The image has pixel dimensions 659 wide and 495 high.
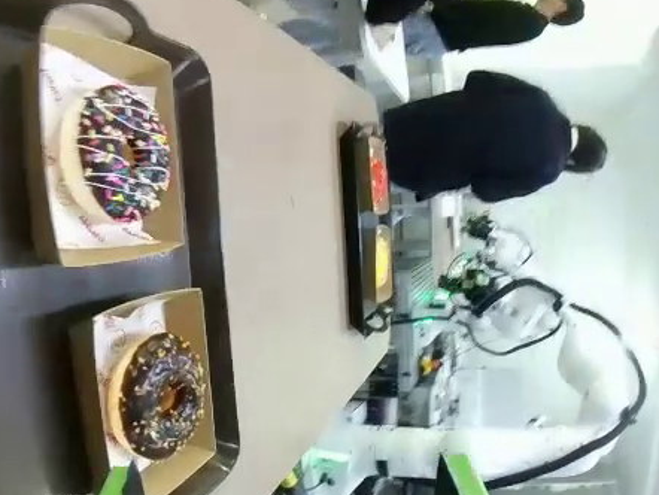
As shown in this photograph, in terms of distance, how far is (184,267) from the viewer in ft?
1.517

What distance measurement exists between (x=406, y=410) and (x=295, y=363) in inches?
95.78

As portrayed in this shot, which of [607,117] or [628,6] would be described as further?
[607,117]

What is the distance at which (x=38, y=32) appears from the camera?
0.297 meters

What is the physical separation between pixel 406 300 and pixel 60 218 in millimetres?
2530

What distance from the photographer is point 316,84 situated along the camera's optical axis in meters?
0.839

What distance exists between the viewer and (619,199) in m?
4.433

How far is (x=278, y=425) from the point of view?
0.642 m

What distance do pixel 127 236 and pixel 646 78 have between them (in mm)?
4775

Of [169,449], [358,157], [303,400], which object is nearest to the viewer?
[169,449]

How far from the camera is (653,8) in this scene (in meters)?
3.446

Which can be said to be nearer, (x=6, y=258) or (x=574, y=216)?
(x=6, y=258)

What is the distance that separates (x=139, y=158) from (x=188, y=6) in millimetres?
222

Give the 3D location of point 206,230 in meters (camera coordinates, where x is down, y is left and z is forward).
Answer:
(-0.016, 0.109, 0.471)

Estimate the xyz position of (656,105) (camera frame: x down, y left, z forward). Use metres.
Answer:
(-1.204, -2.656, 3.741)

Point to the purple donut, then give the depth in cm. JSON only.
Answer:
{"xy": [123, 154], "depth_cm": 32.7}

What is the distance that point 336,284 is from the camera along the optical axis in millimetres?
886

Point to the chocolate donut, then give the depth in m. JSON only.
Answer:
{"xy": [161, 395], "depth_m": 0.365}

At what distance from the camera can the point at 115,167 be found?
0.315m
